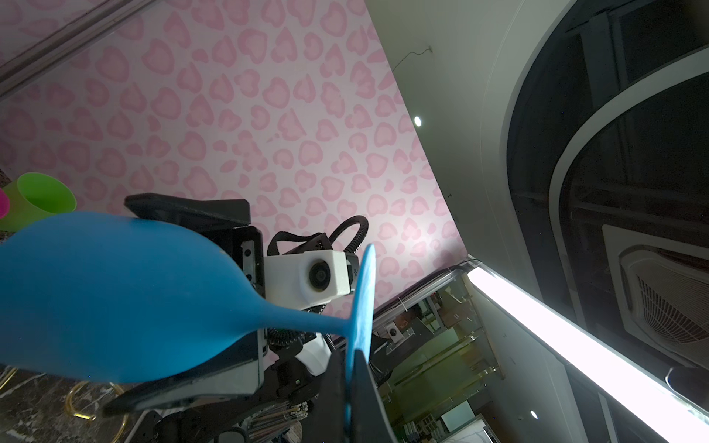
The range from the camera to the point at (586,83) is 173 centimetres.
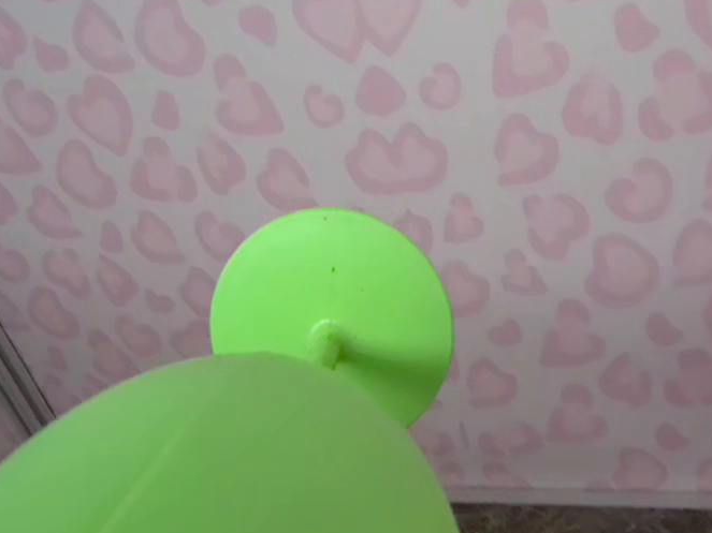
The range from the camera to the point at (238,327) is 22 centimetres.
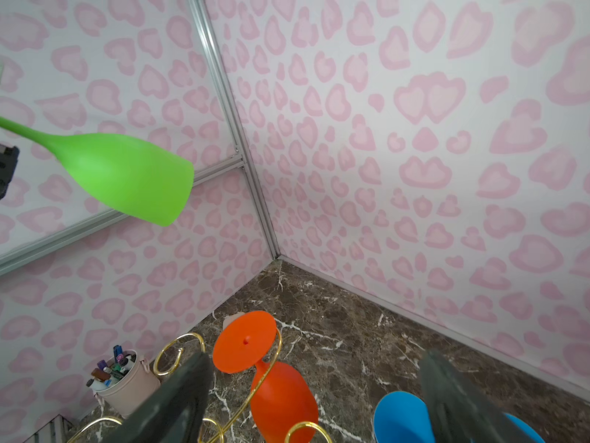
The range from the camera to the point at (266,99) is 71 centimetres.
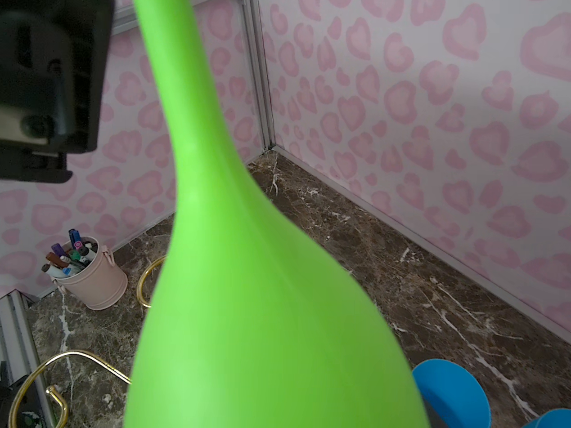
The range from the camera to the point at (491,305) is 55 centimetres.
